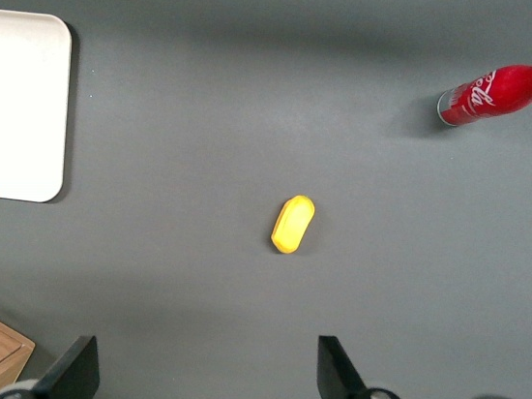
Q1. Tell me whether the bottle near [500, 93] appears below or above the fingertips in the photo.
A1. above

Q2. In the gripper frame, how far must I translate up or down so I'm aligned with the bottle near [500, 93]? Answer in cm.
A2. up by 15.2 cm

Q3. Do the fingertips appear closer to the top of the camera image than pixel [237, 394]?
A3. yes

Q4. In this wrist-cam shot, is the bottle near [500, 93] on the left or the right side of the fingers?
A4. right

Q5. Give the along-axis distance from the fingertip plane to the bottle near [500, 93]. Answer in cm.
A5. 26.6 cm

